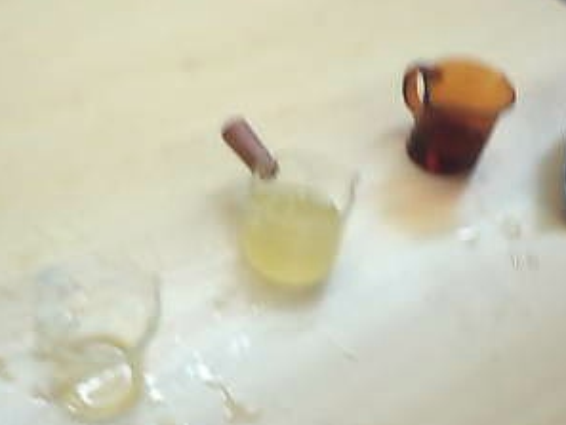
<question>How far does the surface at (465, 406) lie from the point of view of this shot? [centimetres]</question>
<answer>It's roughly 48.0 cm from the lens.</answer>
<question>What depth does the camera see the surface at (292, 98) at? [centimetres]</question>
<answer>63.5 cm or so.</answer>
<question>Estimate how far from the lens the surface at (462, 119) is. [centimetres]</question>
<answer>56.1 cm.</answer>
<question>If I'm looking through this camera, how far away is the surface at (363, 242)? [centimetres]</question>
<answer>The camera is 54.8 cm from the surface at (363, 242).</answer>
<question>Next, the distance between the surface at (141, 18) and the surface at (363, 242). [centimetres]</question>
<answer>About 26.9 cm, straight-line.</answer>
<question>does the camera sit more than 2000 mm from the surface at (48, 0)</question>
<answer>no</answer>
